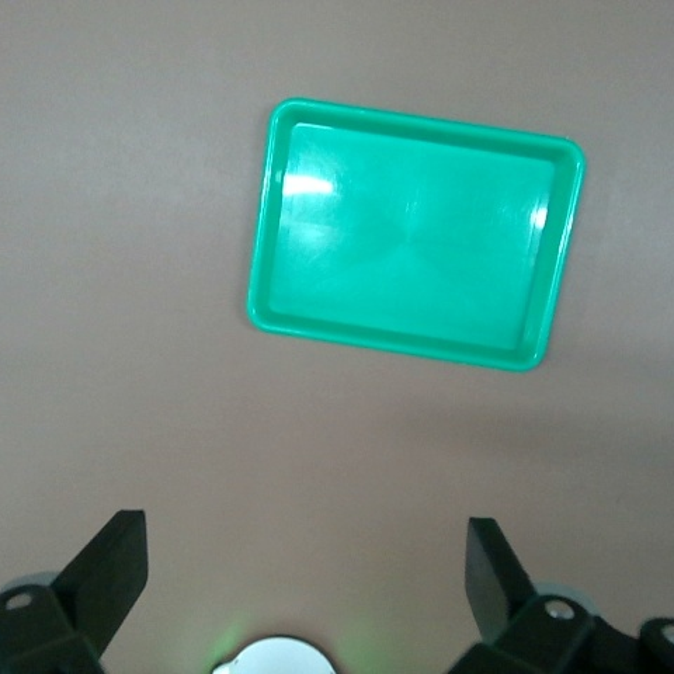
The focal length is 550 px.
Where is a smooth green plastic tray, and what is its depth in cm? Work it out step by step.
Location: (413, 235)
Opposite edges: (258, 212), (565, 258)
Size in pixels = √((565 − 258)² + (258 − 212)²) = 310 px
Physical size ≈ 33.9 cm
Distance = focal length × physical size / size in pixels = 550 × 33.9 / 310 = 60.1 cm
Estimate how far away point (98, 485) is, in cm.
68.2
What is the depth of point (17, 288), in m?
0.643
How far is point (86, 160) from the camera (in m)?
0.614
